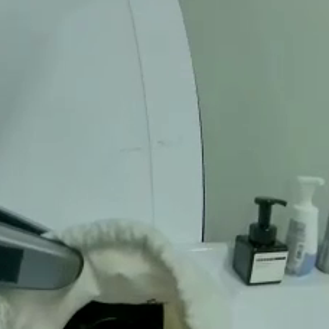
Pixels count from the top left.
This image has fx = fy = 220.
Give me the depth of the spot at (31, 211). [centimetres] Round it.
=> The camera is 43 centimetres from the spot at (31, 211).
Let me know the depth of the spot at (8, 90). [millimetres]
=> Depth: 435 millimetres.
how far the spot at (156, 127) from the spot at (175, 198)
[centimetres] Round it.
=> My estimate is 14 centimetres.
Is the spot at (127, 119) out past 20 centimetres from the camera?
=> yes
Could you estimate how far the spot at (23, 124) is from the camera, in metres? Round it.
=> 0.43 metres.
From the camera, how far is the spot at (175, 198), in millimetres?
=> I'd say 437 millimetres.
